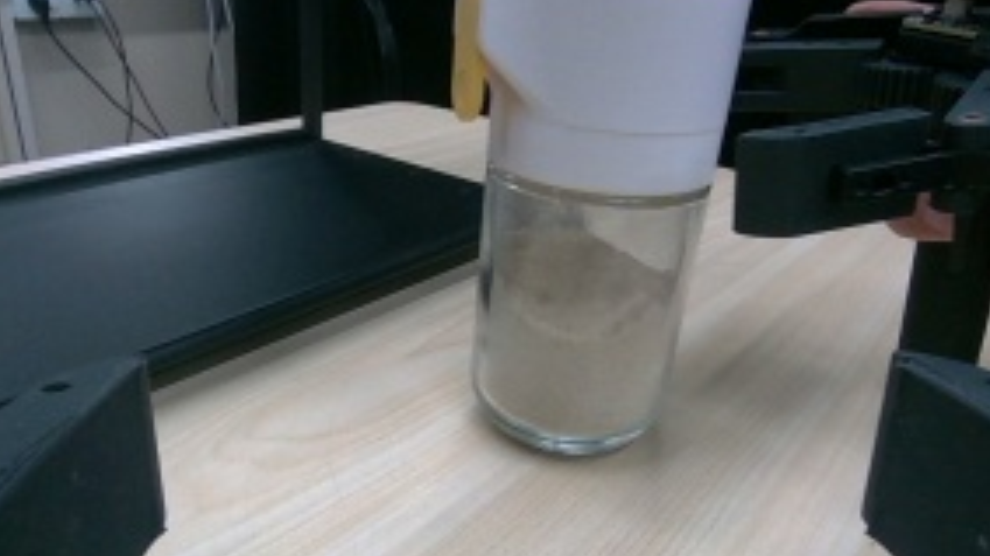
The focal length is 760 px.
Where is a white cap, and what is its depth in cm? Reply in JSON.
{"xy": [596, 47], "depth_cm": 18.1}
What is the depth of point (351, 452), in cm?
23.5
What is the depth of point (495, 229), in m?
0.224
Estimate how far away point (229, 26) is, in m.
1.657
